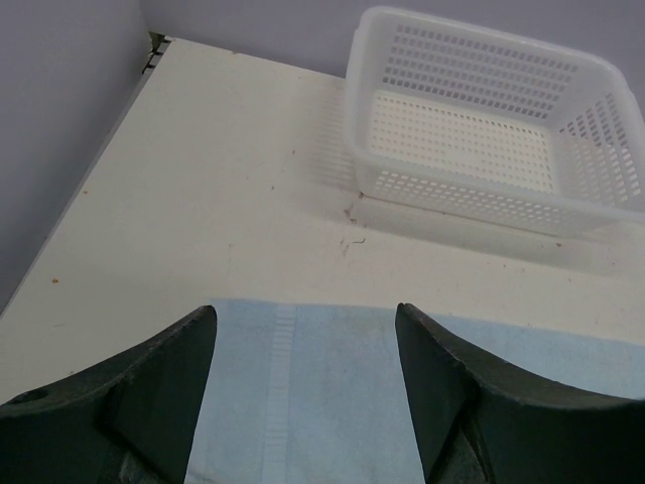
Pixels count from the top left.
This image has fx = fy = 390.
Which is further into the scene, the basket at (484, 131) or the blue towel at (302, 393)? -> basket
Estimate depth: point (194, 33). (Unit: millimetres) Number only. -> 572
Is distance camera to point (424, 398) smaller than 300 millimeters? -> yes
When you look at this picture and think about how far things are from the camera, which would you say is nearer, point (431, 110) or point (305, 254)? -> point (305, 254)
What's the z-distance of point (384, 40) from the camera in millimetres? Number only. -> 510
